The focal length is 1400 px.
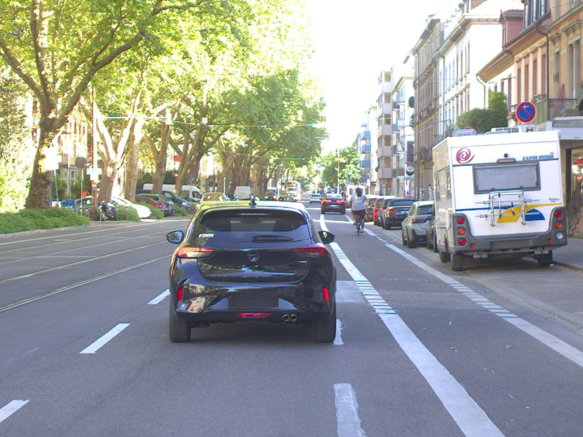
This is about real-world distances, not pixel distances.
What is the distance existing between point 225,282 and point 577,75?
41310 mm

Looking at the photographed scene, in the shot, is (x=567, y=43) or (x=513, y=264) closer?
(x=513, y=264)

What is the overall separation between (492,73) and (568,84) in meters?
23.1

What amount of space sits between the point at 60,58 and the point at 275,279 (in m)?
52.6

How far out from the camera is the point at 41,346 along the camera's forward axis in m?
13.8

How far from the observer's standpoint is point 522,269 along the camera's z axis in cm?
2898

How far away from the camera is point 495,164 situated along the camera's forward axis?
1101 inches

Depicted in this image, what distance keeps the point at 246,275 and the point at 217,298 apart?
35 cm

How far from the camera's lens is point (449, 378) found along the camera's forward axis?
1175cm

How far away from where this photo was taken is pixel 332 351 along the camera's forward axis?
13.7 m

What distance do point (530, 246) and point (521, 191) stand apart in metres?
1.10

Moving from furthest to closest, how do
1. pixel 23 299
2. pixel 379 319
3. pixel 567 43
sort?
pixel 567 43 > pixel 23 299 > pixel 379 319

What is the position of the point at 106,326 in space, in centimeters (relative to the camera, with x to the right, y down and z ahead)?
(-210, 123, 1592)

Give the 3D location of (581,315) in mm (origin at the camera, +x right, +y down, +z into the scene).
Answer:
(3834, 1270, 18431)

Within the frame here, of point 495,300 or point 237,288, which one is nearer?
point 237,288

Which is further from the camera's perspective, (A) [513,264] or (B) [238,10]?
(B) [238,10]

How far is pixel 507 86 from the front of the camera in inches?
2914

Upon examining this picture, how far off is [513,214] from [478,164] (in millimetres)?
1205

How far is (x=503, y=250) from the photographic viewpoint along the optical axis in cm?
2833

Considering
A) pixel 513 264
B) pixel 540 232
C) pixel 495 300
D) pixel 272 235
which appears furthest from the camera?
pixel 513 264

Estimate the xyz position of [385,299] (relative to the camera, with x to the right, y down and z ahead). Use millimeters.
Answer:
(1409, 1208, 20979)

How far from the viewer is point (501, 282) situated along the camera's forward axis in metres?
25.8

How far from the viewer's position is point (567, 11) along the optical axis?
2154 inches
